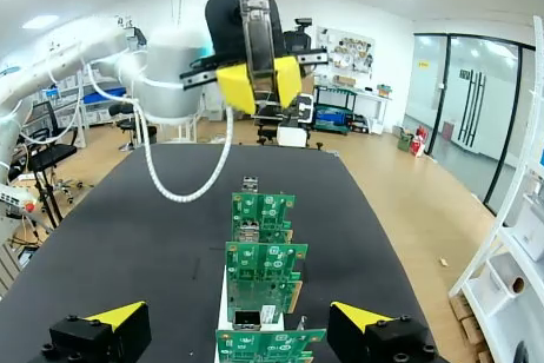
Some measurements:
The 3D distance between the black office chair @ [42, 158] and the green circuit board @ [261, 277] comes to 2154 mm.
